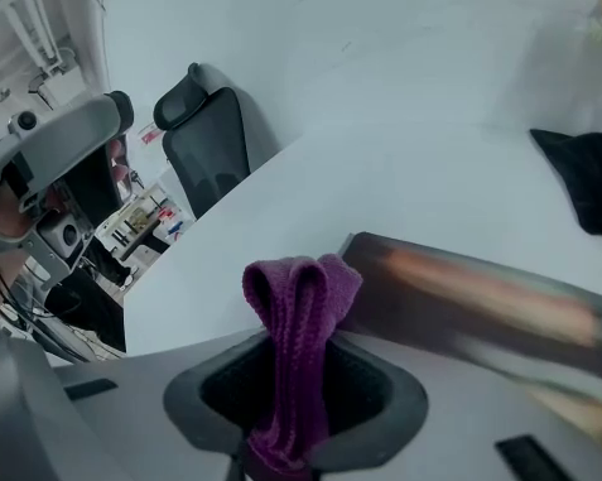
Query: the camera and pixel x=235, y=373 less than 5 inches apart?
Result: yes
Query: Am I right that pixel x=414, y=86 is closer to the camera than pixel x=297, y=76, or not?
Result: yes
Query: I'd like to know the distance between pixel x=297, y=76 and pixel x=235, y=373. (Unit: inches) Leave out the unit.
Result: 21.5
